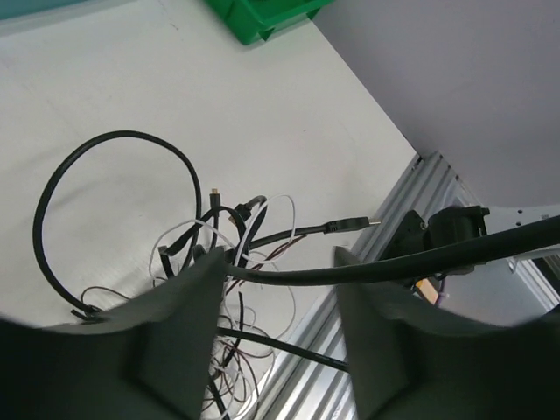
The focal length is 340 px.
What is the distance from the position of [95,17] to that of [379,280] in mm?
500

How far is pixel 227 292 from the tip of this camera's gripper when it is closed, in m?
0.264

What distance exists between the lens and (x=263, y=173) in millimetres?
484

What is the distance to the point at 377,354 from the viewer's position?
0.277ft

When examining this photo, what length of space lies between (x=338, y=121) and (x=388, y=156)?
0.127 meters

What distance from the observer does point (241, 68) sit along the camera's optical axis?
53.0cm

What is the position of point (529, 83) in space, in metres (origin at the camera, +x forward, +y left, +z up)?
(0.592, -0.432, 0.230)

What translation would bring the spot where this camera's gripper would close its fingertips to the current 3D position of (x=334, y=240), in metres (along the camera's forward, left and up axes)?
(0.363, -0.080, -0.020)

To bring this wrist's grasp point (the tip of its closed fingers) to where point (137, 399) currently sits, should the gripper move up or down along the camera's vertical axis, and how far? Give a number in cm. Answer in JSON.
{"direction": "down", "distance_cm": 1.9}

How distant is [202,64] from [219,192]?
20.0 cm

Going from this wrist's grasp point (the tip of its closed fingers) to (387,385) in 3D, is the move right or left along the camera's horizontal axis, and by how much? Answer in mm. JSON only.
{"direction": "right", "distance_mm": 26}

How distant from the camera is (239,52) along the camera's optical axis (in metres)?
0.540

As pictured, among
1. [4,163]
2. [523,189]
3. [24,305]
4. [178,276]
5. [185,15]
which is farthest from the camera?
[523,189]

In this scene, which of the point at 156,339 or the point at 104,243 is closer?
the point at 156,339

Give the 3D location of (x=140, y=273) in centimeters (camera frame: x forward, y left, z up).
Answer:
(35.5, 14.7, -6.0)

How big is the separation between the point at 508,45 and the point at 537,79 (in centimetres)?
7.6

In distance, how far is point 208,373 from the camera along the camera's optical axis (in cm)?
12.2

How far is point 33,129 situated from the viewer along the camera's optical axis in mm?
347

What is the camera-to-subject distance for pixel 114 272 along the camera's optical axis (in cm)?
34.2

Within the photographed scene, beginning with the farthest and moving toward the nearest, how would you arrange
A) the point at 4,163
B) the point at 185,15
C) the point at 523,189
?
1. the point at 523,189
2. the point at 185,15
3. the point at 4,163

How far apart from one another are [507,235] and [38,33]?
19.47 inches

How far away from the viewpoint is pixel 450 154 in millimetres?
740

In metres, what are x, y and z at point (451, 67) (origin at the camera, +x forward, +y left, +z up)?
(0.643, -0.321, 0.279)

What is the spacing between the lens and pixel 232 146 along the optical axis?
0.472 meters

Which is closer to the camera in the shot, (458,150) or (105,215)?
(105,215)

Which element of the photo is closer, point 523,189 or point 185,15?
point 185,15

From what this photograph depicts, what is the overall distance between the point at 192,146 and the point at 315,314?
271 mm
